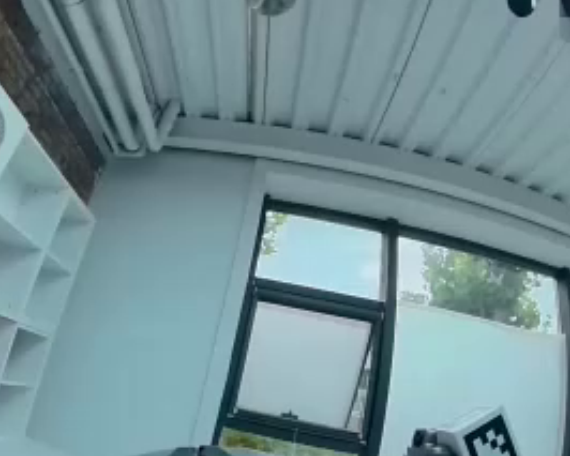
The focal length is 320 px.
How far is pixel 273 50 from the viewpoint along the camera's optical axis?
1821 millimetres

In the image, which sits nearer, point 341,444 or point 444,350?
point 341,444

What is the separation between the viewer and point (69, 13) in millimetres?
1139

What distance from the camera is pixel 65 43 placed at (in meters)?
1.278

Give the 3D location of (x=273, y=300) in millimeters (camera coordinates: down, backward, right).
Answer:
(479, -2125, -68)

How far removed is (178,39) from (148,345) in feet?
5.761

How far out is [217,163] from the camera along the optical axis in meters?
2.226

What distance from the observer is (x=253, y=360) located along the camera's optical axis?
77.24 inches

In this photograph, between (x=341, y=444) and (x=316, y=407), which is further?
(x=316, y=407)

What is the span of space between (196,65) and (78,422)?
220.8 centimetres

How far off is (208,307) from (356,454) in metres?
1.304

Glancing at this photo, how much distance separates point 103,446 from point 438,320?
2362 millimetres

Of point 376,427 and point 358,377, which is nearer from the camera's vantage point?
point 376,427

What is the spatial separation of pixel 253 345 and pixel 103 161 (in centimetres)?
167.3

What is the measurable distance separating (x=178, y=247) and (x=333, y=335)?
3.873 ft

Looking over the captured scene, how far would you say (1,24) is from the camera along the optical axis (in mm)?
983

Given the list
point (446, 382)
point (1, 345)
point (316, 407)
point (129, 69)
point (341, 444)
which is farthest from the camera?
point (446, 382)

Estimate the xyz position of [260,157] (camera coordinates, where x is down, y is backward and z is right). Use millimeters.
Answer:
(-495, -2299, -161)

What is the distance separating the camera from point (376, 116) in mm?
2141

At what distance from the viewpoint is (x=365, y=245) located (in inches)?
99.10

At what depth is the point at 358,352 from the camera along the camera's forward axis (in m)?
2.134

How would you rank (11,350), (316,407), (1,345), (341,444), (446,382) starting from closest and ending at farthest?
(1,345) → (11,350) → (341,444) → (316,407) → (446,382)

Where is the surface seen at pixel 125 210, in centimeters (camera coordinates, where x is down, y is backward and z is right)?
(-14.0, -192.1, -100.5)
